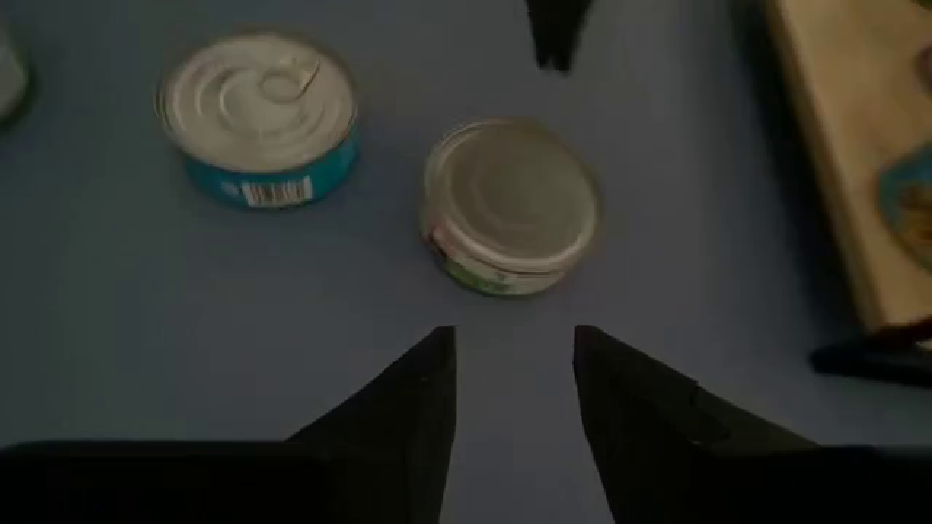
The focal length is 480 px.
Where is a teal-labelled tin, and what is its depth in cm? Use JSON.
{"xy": [905, 194], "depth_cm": 23.4}
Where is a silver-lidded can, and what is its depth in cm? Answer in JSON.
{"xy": [513, 197], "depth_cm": 21.6}
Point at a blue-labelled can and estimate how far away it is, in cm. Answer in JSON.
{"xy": [257, 109], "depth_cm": 21.1}
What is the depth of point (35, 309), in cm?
18.5
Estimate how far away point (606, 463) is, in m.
0.086
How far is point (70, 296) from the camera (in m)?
0.189
